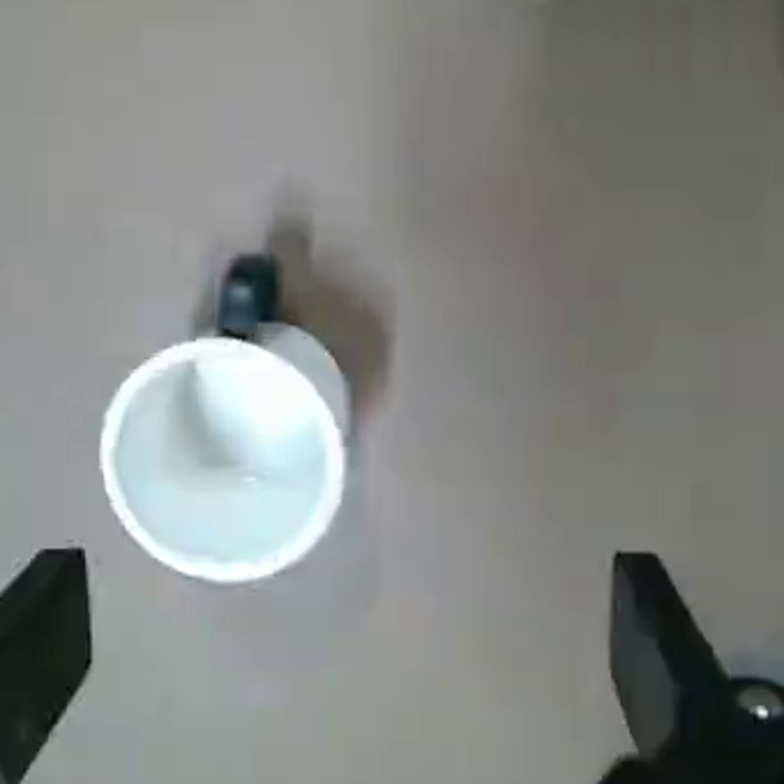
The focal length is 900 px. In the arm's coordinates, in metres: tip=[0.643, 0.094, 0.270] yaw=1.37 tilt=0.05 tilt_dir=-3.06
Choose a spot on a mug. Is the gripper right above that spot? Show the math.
Mug: at (222, 462)
Going straight down, the gripper lands at: (402, 335)
Offset right in the image ≈ -0.088 m
Offset up in the image ≈ -0.063 m
Image right, in the arm's axes = (cos(yaw), sin(yaw)) = (cos(1.37), sin(1.37)) = (0.199, 0.980)
Image up, in the arm's axes = (-sin(yaw), cos(yaw)) = (-0.980, 0.199)
Move = offset right * image right + offset up * image up = -0.088 * (0.199, 0.980) + (-0.063) * (-0.980, 0.199) = (0.044, -0.099) m
Goal = tip + move = (0.643, 0.094) + (0.044, -0.099) = (0.687, -0.005) m
Distance to move = sqrt(0.044^2 + (-0.099)^2) = 0.108 m
Lined up (within 0.02 m)? 0.108 >= 0.02, so no
